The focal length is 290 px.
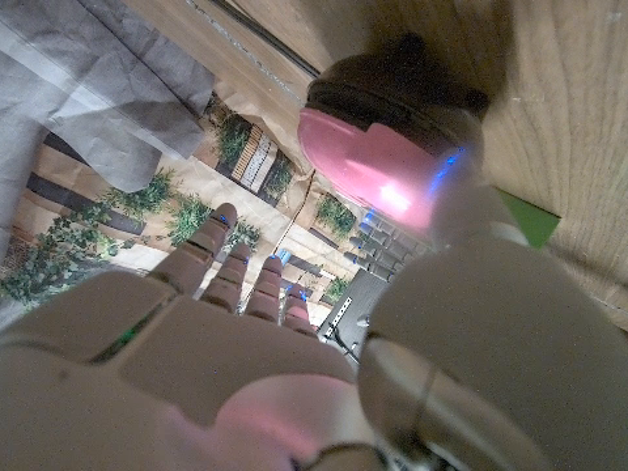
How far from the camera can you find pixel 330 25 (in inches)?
7.49

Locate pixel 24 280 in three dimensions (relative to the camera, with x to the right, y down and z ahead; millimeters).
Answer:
(-520, 74, 472)

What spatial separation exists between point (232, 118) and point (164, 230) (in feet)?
0.871

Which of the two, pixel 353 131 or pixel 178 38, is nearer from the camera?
pixel 353 131

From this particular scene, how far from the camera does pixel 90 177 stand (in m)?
0.493

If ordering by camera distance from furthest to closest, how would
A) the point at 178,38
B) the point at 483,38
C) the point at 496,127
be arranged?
the point at 178,38 → the point at 496,127 → the point at 483,38

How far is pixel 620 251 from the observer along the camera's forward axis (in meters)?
0.282

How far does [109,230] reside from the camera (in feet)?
1.723

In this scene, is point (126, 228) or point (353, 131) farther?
point (126, 228)

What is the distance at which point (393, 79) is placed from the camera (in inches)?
5.93

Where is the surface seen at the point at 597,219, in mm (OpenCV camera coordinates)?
(212, -11, 246)

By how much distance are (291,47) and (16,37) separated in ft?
1.379

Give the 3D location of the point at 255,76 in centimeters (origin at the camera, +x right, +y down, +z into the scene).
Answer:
(-8.3, -20.3, 40.6)

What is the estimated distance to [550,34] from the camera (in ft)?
0.396

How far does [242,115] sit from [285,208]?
25.7cm

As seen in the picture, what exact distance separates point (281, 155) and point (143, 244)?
375 mm

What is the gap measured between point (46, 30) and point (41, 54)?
3.1cm

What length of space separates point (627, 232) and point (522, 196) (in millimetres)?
68

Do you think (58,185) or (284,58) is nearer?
(284,58)

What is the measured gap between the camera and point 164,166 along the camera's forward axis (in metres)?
0.550

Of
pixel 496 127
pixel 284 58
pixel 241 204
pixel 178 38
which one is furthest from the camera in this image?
pixel 241 204

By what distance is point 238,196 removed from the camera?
0.688m

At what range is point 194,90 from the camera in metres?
0.553
